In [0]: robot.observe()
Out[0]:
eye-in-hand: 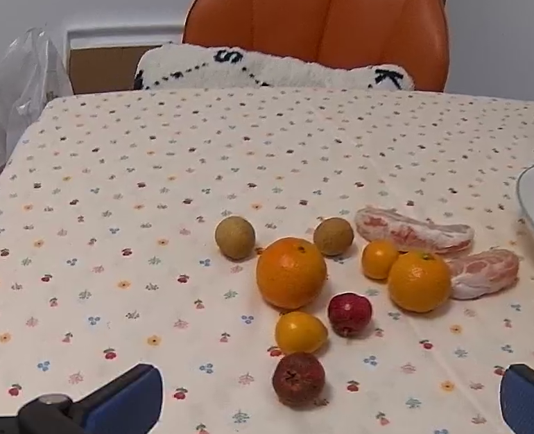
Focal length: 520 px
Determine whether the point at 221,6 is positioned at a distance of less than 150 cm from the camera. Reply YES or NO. YES
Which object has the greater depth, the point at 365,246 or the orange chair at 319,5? The orange chair at 319,5.
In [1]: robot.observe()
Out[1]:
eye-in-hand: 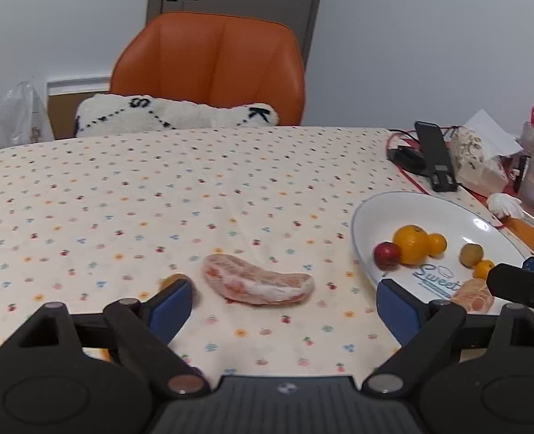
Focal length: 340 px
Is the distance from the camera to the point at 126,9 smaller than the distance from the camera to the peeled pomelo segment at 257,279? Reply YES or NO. NO
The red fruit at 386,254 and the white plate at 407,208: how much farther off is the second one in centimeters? Around 6.5 cm deeper.
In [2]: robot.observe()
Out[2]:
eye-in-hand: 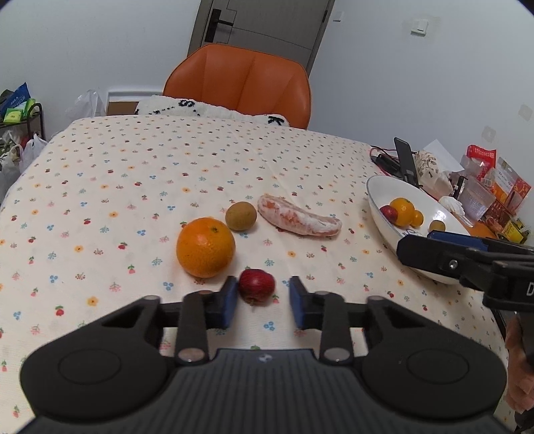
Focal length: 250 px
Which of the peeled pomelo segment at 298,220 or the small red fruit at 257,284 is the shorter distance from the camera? The small red fruit, by the look of it.
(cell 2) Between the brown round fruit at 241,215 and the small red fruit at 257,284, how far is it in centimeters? It comes to 7.4 cm.
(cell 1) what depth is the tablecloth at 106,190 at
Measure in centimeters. Its depth is about 35.0 cm.
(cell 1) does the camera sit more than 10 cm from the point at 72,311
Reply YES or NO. YES
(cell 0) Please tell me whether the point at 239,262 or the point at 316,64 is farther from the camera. I think the point at 316,64.
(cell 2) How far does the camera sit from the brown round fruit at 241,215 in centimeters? I'd say 21.2 cm.
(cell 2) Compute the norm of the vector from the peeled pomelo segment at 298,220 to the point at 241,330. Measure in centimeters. 11.5 cm or so.
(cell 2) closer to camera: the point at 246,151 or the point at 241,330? I'd say the point at 241,330.
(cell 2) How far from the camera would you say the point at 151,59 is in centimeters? It's 119.9 cm away.
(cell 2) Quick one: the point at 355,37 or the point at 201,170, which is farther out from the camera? My answer is the point at 355,37.
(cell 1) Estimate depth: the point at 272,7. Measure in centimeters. It's roughly 153.0 cm from the lens.
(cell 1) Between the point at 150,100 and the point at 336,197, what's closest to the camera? The point at 336,197 is closer.
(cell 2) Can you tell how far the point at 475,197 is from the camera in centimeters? About 41.9 cm from the camera.
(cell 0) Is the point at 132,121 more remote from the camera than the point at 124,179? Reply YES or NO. YES
